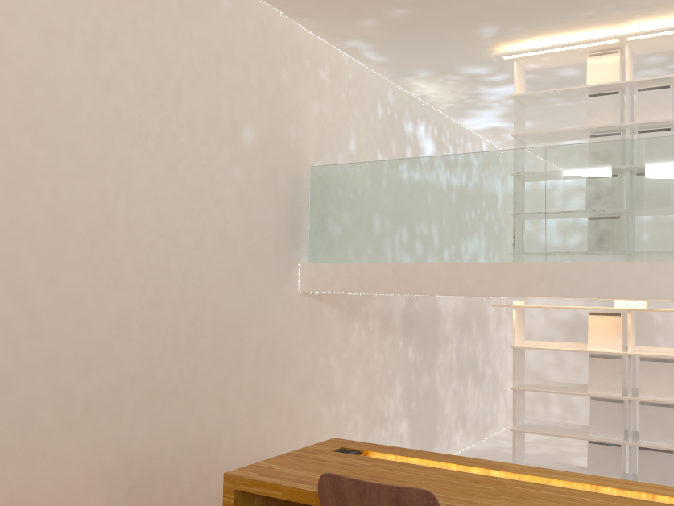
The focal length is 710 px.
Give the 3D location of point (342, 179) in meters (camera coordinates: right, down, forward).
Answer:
(0.04, -0.56, 5.46)

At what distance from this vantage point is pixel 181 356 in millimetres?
4334

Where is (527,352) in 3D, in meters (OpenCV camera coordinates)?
(2.61, 1.37, 9.91)

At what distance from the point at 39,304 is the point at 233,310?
152 cm

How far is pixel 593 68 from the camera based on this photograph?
18.8ft

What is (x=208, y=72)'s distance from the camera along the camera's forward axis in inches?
180

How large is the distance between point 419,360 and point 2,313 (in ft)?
16.0

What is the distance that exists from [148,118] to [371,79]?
9.73 feet

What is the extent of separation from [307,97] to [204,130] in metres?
1.32

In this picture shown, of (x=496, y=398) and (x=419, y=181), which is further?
(x=496, y=398)

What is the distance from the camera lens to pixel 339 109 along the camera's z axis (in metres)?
6.05

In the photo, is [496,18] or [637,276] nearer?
[637,276]

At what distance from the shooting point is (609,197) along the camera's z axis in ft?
14.7

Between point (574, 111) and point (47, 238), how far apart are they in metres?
6.19

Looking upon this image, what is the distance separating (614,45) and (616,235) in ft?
6.41

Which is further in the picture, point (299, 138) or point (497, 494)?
point (299, 138)

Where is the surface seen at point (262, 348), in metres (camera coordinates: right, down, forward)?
(-0.53, 0.67, 5.05)

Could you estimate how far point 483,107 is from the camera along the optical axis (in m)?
7.83

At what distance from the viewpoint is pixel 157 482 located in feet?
13.6

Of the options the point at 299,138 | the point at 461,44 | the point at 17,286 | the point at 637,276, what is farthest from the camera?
the point at 461,44

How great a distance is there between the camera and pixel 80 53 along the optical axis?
368 centimetres

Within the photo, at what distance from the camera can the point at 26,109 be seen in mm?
3401

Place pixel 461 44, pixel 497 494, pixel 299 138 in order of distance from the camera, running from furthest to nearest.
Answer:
pixel 461 44 → pixel 299 138 → pixel 497 494
